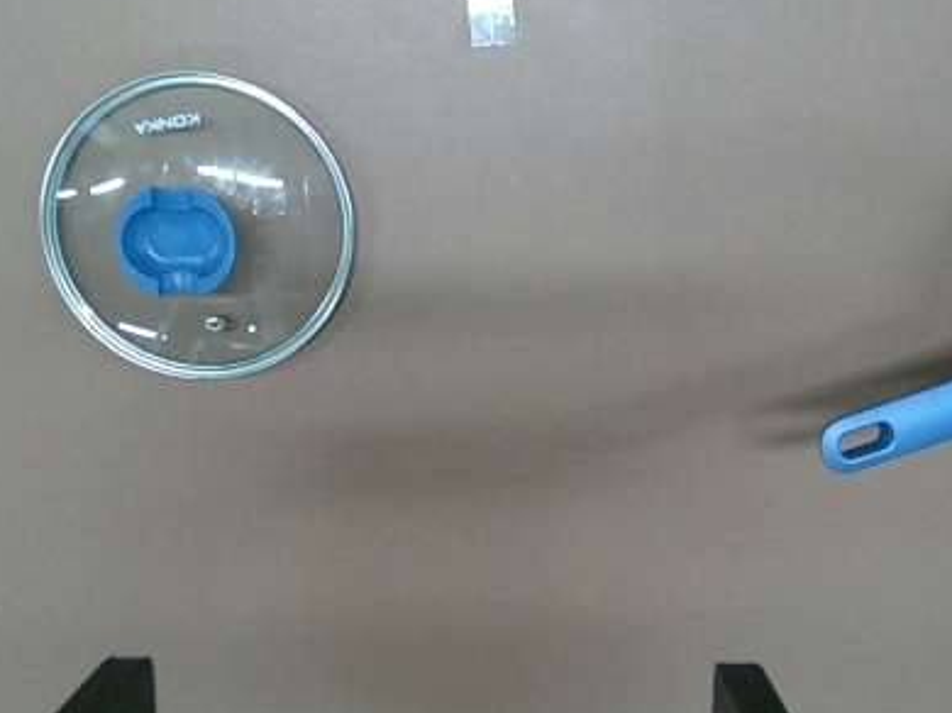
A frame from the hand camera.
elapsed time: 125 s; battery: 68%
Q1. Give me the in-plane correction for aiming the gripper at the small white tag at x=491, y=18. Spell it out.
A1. one centimetre right; nineteen centimetres up

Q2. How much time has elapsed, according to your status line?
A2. 125 s

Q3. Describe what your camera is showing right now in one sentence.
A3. A round glass lid lies on a plain brownish surface, with a blue handle reaching in from the right, a small piece of tape at the top and two dark gripper tips at the bottom.

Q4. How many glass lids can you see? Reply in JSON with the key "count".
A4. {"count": 1}

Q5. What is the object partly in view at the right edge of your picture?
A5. It is a blue handle with an oval hole near its end.

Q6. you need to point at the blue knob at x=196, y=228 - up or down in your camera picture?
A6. up

